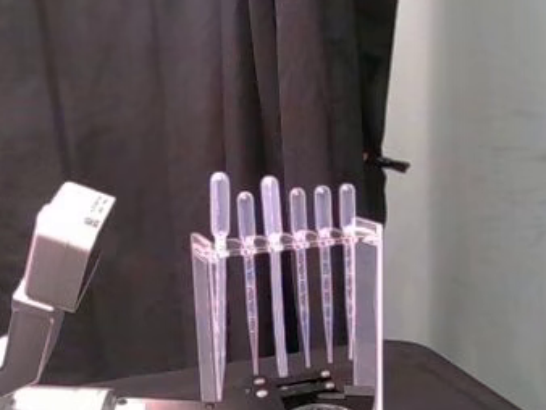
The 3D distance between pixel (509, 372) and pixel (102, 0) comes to ninety-nine centimetres.
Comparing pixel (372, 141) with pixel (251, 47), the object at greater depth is pixel (372, 141).
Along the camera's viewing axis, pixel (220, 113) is one hundred fourteen centimetres out.
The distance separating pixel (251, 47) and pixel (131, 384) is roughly fifty-seven centimetres.
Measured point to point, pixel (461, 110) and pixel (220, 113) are forty-five centimetres apart.
